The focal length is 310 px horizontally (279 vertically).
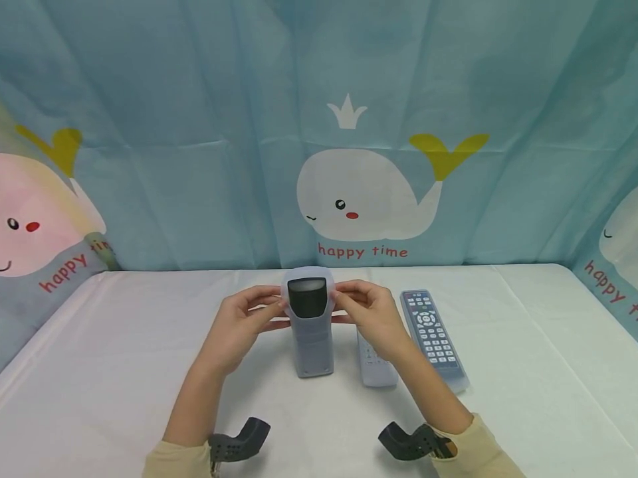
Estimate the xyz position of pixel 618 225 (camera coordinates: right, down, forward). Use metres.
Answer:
(0.539, -0.028, 0.512)

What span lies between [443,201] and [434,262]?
0.180 m

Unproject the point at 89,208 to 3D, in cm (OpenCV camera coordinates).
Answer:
(-39.7, -6.0, 57.3)

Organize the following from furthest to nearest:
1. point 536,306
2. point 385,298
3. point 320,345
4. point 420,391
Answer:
1. point 536,306
2. point 320,345
3. point 385,298
4. point 420,391

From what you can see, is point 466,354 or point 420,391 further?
point 466,354

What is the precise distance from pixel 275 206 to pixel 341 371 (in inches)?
12.74

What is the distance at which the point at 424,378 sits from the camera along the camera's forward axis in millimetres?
325

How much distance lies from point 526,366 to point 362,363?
255mm

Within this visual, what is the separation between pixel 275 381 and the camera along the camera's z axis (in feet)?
1.528

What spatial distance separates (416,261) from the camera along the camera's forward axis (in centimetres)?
63.8

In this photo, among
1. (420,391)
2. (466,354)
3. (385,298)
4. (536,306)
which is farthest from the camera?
(536,306)

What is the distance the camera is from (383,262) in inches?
25.58

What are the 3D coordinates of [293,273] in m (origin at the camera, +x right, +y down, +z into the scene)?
(-0.034, 0.050, 0.410)

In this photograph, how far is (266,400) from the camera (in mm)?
445

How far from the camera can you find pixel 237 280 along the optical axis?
64.4 cm

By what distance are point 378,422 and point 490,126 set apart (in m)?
0.489

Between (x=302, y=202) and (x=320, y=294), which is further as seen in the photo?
(x=302, y=202)

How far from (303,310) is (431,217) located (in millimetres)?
309

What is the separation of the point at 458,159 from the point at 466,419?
387mm

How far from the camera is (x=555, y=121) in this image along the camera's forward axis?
43.1cm

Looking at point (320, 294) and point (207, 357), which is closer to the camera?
point (207, 357)

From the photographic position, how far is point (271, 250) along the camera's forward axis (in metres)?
0.635

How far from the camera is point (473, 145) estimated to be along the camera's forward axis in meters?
0.451
